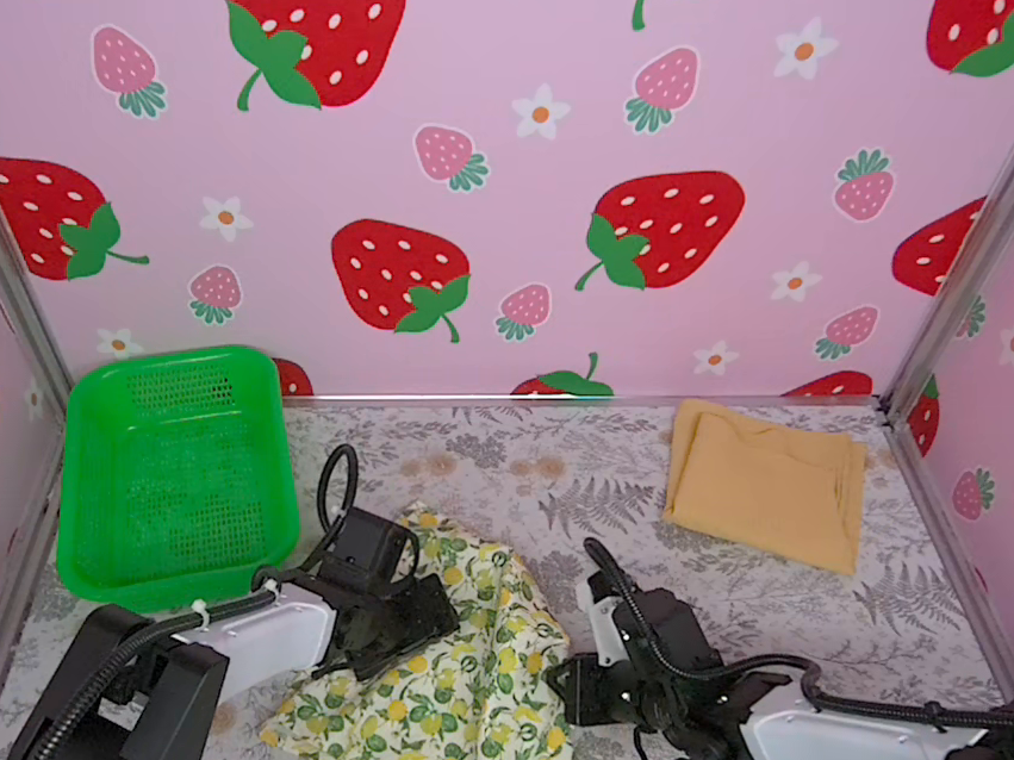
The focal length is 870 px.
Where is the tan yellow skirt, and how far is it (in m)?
(798, 493), 1.122 m
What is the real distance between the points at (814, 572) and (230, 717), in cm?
71.0
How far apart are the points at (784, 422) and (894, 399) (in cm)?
17.8
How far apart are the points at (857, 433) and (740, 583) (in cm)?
33.5
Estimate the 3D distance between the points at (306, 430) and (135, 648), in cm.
68.5
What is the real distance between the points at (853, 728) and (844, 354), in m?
0.802
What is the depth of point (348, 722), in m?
0.907
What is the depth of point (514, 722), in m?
0.897
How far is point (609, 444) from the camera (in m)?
1.196
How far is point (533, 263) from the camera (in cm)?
111.2
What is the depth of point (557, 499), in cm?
113.0
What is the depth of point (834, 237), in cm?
107.8
